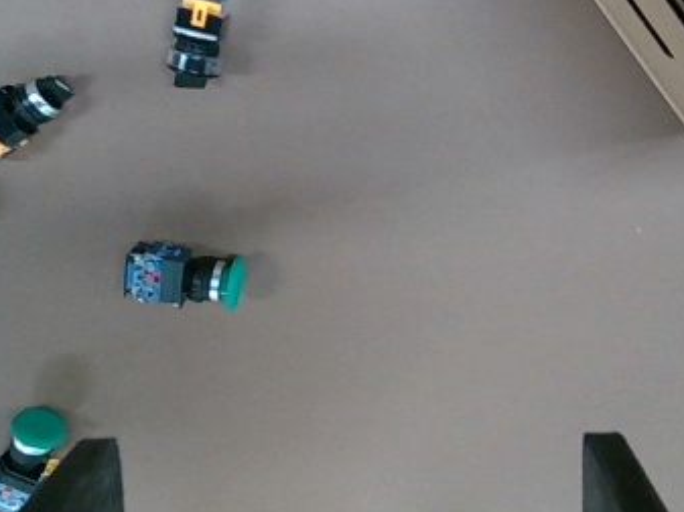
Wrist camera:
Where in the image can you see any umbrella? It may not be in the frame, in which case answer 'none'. none
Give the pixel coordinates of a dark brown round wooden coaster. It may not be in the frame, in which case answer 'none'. none
